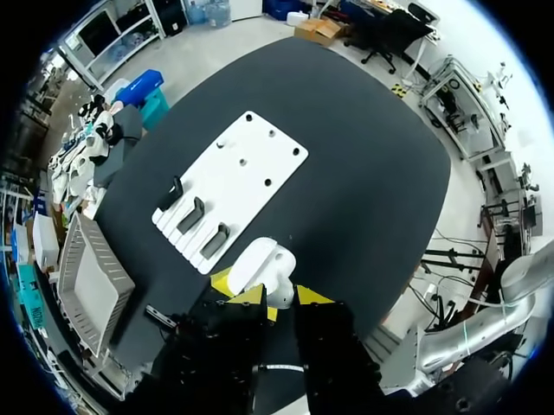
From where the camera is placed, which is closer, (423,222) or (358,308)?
(358,308)

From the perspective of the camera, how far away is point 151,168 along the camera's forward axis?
313 millimetres

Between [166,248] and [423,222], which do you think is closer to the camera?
[166,248]

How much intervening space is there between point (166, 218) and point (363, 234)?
0.381 meters

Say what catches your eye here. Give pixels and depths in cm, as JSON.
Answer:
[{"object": "small white earbud", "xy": [260, 267], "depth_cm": 11.8}]

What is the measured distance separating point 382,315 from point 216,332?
39.5 cm

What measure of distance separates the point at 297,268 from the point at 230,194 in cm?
17.8

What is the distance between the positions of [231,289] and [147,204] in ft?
1.037

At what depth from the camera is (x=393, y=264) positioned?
0.332m

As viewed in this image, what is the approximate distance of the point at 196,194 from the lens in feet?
1.008

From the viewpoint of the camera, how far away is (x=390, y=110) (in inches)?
14.64

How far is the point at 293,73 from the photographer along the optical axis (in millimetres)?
359

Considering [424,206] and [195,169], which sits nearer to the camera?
[195,169]

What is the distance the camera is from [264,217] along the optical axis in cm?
32.1

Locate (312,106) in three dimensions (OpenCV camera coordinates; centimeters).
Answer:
(7.2, -24.7, 35.0)

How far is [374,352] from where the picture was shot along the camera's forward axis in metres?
0.454

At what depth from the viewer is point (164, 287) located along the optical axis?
293 millimetres

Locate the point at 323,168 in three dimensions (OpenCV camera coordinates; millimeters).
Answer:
(82, -95, 338)
